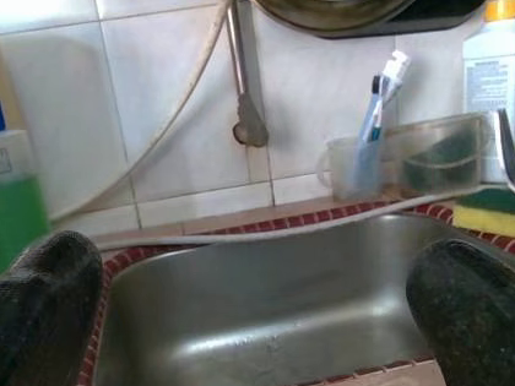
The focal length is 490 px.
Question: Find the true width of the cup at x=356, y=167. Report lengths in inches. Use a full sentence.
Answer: To grasp the cup at x=356, y=167, the gripper must open about 3.4in.

